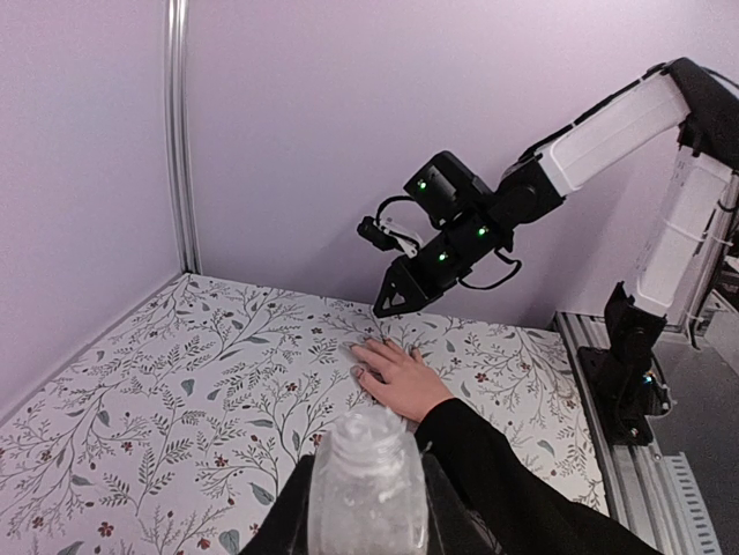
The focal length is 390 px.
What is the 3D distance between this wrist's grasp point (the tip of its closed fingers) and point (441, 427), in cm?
30.9

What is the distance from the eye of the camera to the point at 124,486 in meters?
0.306

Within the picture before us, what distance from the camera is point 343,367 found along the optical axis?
1.685 ft

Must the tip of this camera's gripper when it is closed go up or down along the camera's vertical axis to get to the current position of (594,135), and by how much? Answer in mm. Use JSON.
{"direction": "up", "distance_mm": 189}

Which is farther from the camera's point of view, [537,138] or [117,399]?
[537,138]

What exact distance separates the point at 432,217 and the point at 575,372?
318 millimetres

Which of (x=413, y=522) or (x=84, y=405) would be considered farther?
(x=84, y=405)

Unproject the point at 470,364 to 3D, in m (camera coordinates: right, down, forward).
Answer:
(0.146, 0.129, 0.527)

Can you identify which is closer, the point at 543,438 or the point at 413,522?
the point at 413,522

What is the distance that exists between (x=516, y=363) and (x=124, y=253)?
0.658 m

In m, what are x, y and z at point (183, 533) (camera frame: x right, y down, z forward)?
(-0.165, 0.235, 0.275)

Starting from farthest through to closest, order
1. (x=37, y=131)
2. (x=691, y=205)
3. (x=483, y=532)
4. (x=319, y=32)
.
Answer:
(x=319, y=32)
(x=37, y=131)
(x=691, y=205)
(x=483, y=532)

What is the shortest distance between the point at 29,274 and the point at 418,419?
538 mm

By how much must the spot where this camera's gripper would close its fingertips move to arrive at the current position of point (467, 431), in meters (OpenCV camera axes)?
(0.099, 0.105, 0.265)

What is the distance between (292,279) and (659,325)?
0.627 meters

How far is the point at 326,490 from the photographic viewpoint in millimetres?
65

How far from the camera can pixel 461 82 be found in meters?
0.551

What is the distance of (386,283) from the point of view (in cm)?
50.5

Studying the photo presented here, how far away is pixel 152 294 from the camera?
2.129ft

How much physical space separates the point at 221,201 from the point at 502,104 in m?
0.537

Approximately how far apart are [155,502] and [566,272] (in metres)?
0.693

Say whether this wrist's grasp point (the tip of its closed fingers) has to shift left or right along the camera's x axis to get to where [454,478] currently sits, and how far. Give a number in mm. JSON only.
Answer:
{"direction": "right", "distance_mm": 84}

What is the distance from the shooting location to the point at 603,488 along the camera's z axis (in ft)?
1.076

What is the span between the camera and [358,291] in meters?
0.741

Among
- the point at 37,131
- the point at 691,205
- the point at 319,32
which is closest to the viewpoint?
the point at 691,205

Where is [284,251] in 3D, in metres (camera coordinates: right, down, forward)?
(-0.155, -0.040, 0.738)

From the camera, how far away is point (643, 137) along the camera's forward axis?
0.311 metres
